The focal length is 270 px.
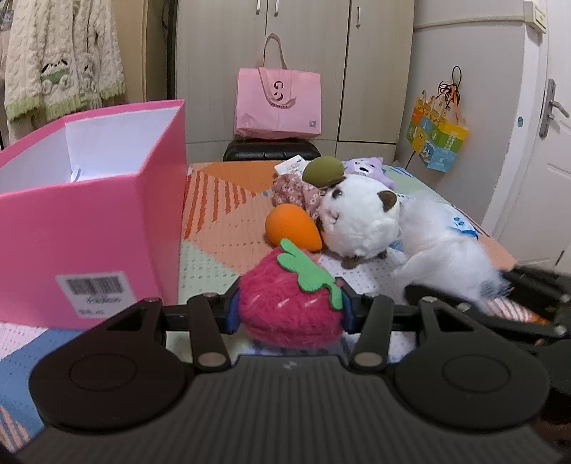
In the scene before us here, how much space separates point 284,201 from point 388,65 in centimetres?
110.2

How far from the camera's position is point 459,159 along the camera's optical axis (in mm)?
828

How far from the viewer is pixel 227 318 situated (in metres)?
0.102

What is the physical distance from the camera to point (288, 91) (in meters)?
0.903

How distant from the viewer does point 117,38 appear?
761mm

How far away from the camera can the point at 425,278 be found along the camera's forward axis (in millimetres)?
145

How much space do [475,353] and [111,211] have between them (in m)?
0.145

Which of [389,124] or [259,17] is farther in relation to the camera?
[389,124]

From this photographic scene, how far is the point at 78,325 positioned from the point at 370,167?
0.361m

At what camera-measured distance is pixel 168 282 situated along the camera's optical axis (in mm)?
155

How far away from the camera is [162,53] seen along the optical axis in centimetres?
98.6

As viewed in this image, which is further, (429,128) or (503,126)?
(429,128)

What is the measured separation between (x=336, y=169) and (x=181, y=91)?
2.930ft

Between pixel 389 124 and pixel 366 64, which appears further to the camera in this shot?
pixel 389 124

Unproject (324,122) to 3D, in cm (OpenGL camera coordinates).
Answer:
(15.7, 42.5, -110.6)

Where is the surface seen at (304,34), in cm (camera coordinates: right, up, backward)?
(6.7, 74.4, -87.8)

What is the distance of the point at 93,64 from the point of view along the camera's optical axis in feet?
2.179

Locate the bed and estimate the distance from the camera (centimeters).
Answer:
(228, 228), 26.4 centimeters
